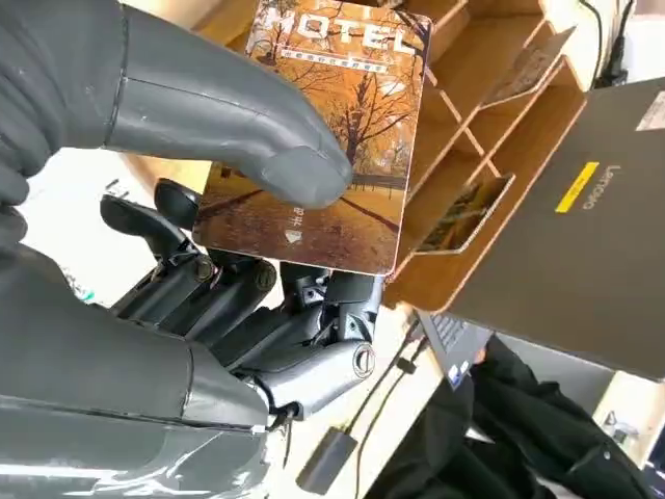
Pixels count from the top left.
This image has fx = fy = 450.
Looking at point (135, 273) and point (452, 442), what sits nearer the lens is point (135, 273).
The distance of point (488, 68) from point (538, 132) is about 2.3 inches.
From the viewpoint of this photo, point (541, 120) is 11.8 inches away.
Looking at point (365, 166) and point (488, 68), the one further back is point (488, 68).
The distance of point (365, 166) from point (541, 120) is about 8.9 inches.
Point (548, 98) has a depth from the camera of 12.1 inches.
